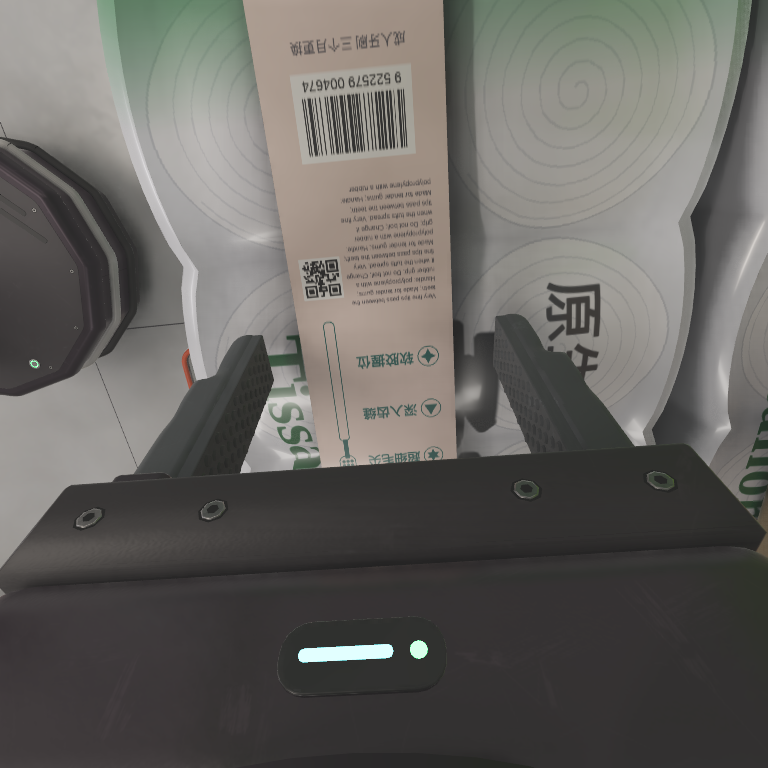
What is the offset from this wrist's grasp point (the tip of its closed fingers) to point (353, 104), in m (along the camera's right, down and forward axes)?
(-0.008, -0.072, -0.029)

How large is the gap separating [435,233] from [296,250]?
47mm

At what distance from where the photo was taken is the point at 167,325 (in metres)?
1.179

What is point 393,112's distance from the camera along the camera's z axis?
0.445ft

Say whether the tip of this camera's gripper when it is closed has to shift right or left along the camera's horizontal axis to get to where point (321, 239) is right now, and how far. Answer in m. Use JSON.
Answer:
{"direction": "left", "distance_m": 0.020}

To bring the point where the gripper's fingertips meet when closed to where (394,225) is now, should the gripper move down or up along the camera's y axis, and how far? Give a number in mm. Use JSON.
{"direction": "up", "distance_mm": 40}

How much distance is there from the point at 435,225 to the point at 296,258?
1.90 inches

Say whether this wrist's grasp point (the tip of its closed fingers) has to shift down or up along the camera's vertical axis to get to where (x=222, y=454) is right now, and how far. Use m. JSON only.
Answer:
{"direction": "down", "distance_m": 0.031}

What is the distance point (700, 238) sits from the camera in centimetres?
18.8

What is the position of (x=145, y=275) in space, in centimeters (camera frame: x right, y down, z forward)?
(-60.2, -27.4, 112.3)

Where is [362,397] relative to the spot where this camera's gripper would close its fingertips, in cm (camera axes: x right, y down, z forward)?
(-0.7, 1.8, 0.9)

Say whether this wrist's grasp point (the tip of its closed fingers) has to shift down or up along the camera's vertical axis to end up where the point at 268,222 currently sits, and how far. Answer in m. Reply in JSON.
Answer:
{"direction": "up", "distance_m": 0.045}

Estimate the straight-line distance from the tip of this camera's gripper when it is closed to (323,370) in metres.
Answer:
0.023

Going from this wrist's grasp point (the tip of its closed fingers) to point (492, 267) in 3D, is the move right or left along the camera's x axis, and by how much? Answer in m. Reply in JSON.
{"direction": "right", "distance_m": 0.043}

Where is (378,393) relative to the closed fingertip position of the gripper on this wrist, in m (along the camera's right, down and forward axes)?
(-0.001, 0.016, 0.009)

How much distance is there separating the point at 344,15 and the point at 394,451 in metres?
0.144

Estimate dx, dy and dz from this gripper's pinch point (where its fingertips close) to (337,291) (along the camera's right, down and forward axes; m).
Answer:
(-0.015, -0.020, -0.007)

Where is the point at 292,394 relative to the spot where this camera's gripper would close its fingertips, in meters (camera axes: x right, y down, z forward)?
(-0.037, 0.017, 0.024)

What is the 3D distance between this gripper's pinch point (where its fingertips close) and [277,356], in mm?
45

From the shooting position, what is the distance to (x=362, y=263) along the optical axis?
0.502ft
